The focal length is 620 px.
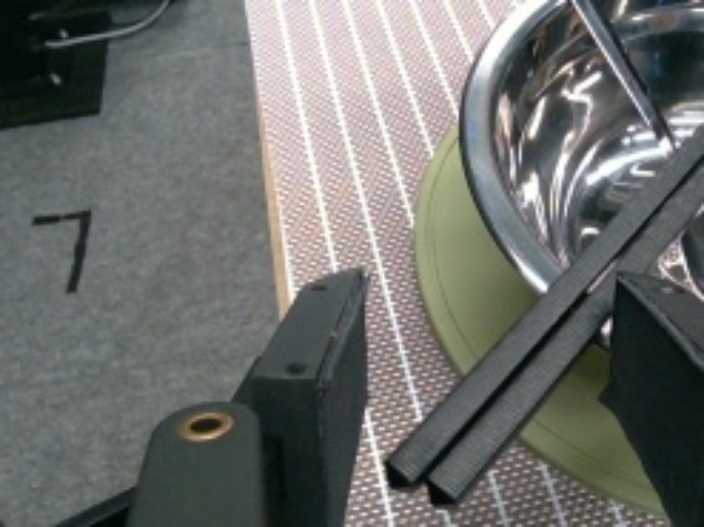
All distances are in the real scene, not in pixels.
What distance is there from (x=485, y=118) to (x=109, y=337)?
0.941 m

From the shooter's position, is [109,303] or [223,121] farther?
[223,121]

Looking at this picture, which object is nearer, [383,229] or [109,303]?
[383,229]

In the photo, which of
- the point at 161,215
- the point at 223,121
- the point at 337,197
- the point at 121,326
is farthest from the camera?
the point at 223,121

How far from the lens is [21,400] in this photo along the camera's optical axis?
949 millimetres

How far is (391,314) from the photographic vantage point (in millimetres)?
172

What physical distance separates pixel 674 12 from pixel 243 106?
1.111 metres

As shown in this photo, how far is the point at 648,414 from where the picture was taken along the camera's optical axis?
0.078m

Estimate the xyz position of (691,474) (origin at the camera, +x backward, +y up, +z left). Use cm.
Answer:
(-6.7, -2.5, -4.0)

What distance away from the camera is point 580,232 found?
16.9cm

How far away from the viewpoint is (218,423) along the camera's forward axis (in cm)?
6.7

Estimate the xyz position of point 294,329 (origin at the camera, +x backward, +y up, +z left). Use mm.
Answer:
(-81, -9, 7)

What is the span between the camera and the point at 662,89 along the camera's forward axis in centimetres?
17.6

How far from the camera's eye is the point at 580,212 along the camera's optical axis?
171mm

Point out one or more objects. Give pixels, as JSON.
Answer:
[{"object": "black ridged rod", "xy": [671, 200]}]

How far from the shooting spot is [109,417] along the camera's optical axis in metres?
0.909

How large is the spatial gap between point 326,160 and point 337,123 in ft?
0.055

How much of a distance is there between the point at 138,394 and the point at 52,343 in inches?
6.93
